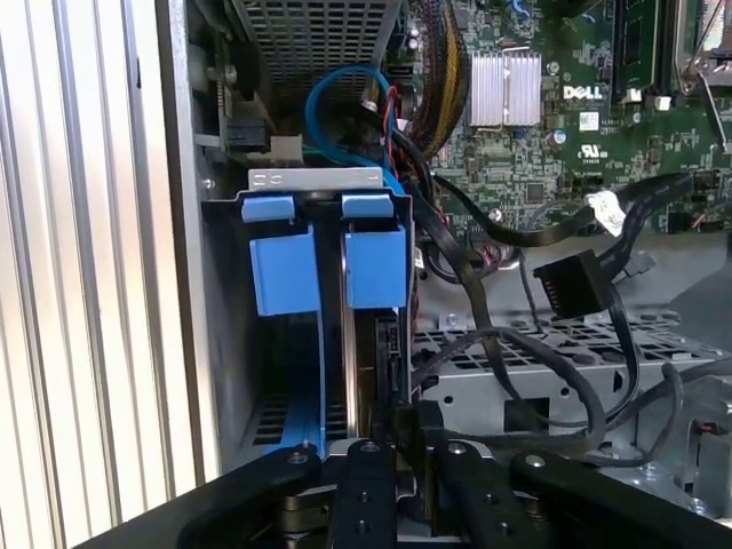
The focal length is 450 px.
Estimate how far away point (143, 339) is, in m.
0.31
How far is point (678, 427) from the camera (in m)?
0.20
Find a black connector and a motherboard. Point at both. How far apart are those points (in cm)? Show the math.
Black connector: at (575, 283), depth ≈ 10.3 cm
Motherboard: at (593, 140), depth ≈ 29.2 cm
Gap across the image ≈ 13.5 cm
Depth gap = 29.2 - 10.3 = 18.9 cm
Straight-line distance = √(gap across the image² + depth gap²) = √(13.5² + 18.9²) = 23.2 cm
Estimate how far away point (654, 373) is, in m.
0.23
